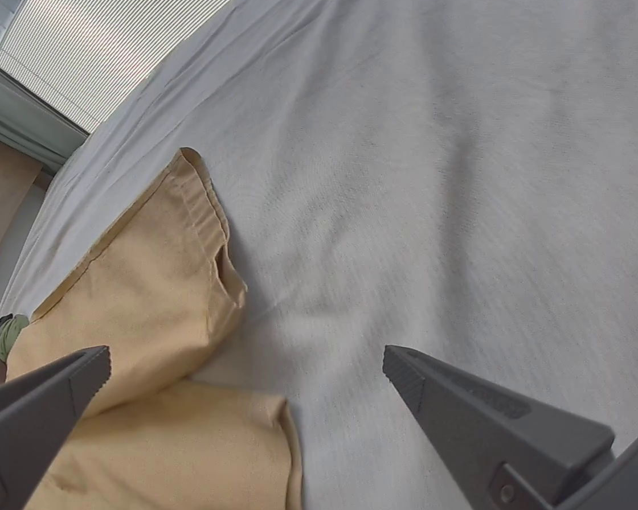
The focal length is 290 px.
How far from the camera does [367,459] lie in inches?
4.48

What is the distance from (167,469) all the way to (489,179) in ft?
0.75

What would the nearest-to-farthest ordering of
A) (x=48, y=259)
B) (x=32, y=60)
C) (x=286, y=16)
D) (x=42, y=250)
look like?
(x=286, y=16) < (x=48, y=259) < (x=42, y=250) < (x=32, y=60)

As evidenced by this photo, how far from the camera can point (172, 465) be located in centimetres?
14.3

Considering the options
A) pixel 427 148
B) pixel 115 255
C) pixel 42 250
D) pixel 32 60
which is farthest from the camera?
pixel 32 60

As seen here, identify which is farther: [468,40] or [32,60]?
[32,60]

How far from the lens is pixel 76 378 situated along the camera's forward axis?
0.06 m

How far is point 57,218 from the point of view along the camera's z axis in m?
0.57

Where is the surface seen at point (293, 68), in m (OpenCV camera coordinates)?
(-0.019, -0.186, 0.262)

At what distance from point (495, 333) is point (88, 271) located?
391mm

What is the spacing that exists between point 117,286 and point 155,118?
35.7 centimetres

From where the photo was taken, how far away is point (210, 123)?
305mm

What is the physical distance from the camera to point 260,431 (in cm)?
13.5

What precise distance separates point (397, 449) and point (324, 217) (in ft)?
0.39

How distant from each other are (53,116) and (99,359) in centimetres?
136.3

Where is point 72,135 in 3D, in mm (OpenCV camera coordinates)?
(-1026, -478, 890)

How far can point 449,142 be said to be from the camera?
149mm

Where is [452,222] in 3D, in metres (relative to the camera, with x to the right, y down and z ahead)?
(0.061, -0.013, 0.134)

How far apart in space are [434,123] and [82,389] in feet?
0.65

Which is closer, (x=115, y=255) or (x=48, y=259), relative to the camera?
(x=115, y=255)

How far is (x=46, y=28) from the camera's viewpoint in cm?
56.8

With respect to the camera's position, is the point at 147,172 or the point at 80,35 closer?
the point at 147,172

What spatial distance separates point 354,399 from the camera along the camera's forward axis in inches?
4.96
